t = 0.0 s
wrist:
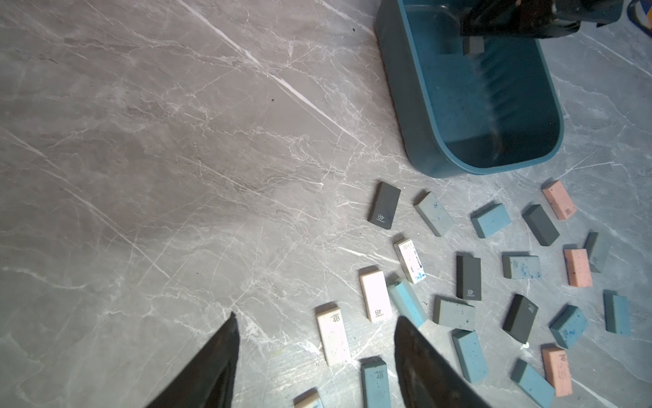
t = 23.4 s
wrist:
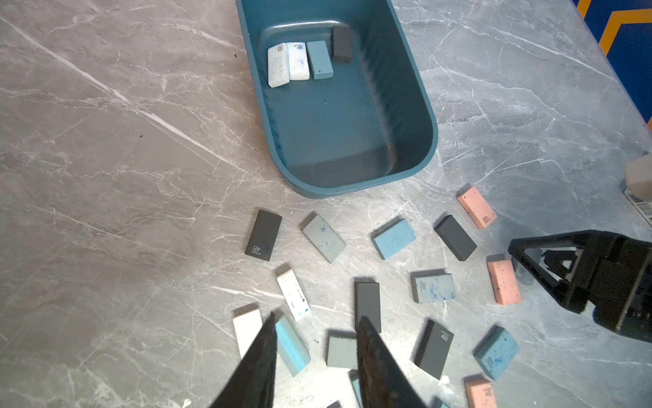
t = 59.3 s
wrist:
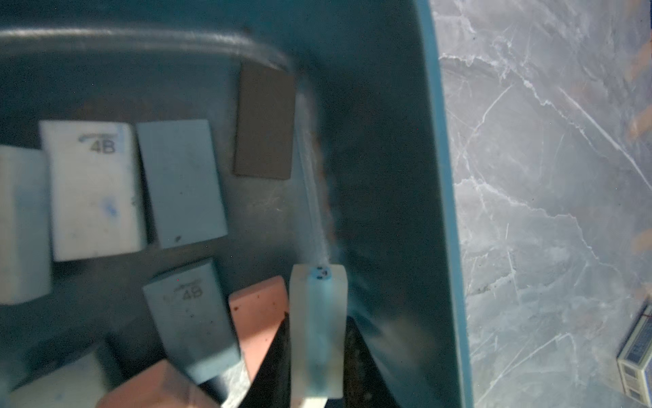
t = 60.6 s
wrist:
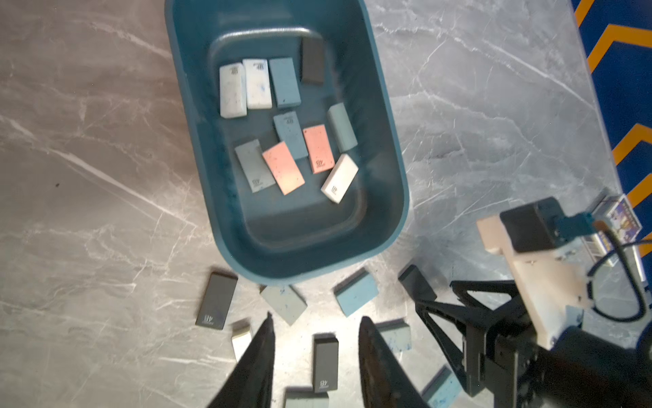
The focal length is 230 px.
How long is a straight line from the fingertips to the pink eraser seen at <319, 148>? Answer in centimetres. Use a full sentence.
The pink eraser seen at <319, 148> lies roughly 18 centimeters from the fingertips.
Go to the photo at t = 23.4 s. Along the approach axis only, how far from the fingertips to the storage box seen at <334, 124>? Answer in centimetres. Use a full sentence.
The forward distance from the fingertips along the gripper's pointing direction to the storage box seen at <334, 124> is 22 centimeters.
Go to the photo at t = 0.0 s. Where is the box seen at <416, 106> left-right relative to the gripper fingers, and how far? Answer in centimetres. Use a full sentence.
Taken left-right from the claw, the box seen at <416, 106> is located 10 centimeters to the right.
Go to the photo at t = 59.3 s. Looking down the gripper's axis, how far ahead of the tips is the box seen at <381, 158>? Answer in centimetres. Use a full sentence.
Only counting the approach direction, the box seen at <381, 158> is forward of the fingertip plane by 2 centimeters.
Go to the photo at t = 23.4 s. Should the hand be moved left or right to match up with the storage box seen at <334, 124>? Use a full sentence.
The lateral correction needed for the storage box seen at <334, 124> is to the right.
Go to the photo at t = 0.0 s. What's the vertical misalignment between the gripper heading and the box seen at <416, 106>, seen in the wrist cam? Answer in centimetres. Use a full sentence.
To line the gripper up with the box seen at <416, 106> in its own frame, it must move 6 centimeters up.
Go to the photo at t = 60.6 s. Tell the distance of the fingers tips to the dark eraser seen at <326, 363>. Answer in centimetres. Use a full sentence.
The distance from the fingertips to the dark eraser seen at <326, 363> is 17 centimeters.
